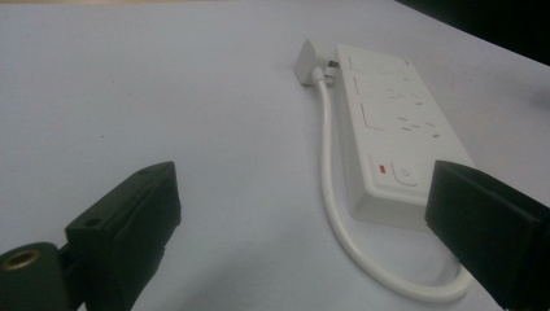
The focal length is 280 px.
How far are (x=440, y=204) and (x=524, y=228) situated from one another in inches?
1.04

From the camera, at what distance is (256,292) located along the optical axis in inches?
5.17

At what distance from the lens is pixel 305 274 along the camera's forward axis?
14.2 centimetres

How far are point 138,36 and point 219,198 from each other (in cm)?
21.0

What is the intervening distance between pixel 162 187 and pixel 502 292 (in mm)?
88

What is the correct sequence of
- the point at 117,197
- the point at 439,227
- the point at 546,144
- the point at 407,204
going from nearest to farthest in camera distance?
the point at 117,197 < the point at 439,227 < the point at 407,204 < the point at 546,144

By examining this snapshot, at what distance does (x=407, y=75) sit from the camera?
28.0 cm

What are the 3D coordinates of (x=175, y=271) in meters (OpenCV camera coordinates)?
(-0.046, 0.054, 0.130)

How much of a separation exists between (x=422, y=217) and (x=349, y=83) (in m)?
0.129

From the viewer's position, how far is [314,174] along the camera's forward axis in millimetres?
193

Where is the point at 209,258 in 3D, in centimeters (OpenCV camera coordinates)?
(-3.2, 5.1, 13.8)

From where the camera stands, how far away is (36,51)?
0.227 m

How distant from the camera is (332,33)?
0.392 m

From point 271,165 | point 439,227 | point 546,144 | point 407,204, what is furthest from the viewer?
point 546,144

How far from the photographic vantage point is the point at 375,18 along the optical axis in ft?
1.586

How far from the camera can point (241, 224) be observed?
0.507 ft

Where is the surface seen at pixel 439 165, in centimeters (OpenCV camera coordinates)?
(5.3, 0.3, 9.0)

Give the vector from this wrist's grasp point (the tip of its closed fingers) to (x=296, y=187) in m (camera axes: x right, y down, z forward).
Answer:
(0.004, 0.013, 0.068)

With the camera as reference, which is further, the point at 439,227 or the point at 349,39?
the point at 349,39

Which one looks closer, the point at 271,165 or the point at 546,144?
the point at 271,165

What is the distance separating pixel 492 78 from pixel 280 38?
0.999 feet

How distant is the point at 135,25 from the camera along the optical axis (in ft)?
0.963

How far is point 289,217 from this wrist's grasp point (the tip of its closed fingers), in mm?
58

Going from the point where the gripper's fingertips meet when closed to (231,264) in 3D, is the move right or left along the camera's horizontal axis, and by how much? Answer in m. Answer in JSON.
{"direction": "left", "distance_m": 0.031}

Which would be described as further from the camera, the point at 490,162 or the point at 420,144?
the point at 490,162

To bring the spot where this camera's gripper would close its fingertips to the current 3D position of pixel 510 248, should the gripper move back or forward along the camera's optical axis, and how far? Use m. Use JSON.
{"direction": "back", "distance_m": 0.049}

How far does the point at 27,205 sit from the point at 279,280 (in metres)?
0.130
